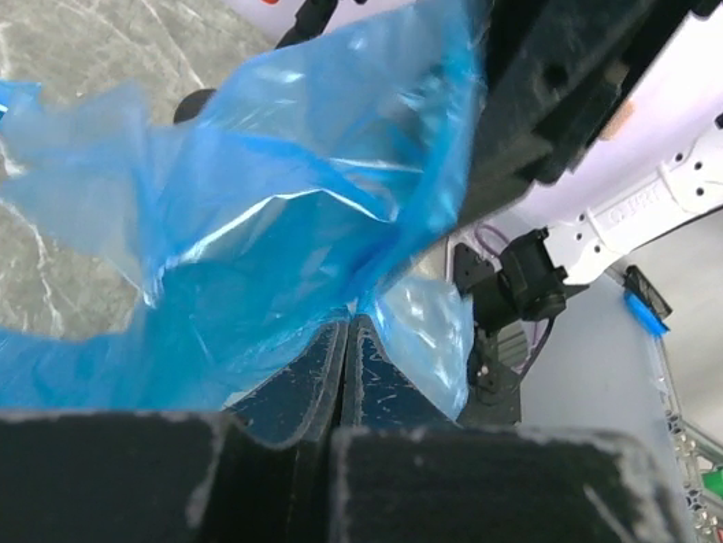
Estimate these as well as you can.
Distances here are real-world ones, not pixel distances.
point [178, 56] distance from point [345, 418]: 0.573 meters
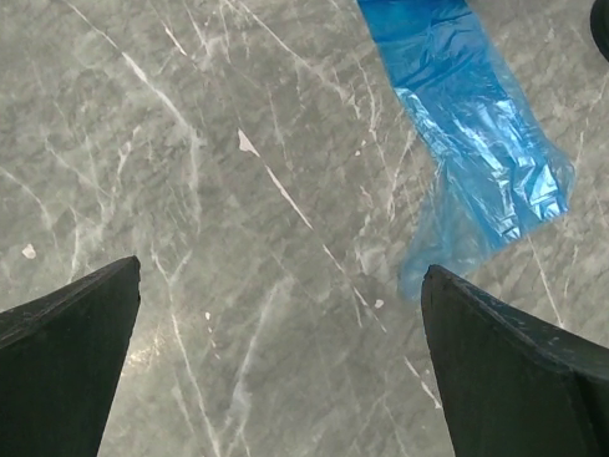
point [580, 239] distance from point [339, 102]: 0.233 meters
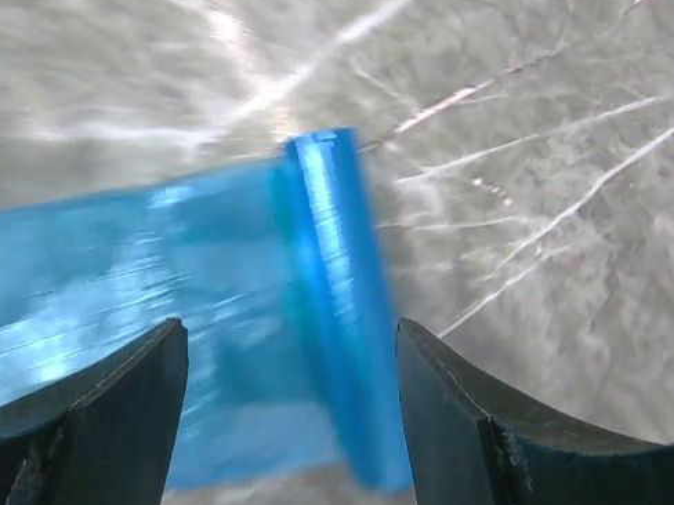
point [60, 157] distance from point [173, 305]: 0.072 meters
